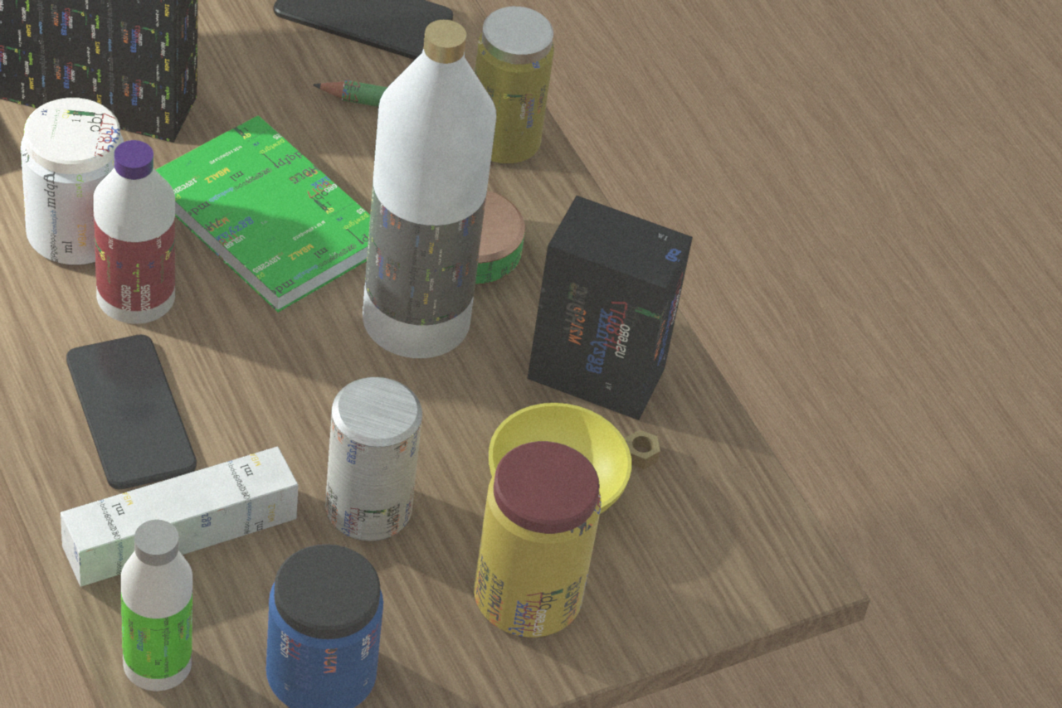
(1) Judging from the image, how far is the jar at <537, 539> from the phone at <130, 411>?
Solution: ~0.38 meters
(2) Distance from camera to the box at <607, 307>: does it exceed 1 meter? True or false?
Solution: true
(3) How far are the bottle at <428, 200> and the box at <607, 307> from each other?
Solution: ~0.16 meters
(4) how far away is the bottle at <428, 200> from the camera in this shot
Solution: ~2.00 meters
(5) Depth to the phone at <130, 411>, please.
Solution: ~2.06 meters
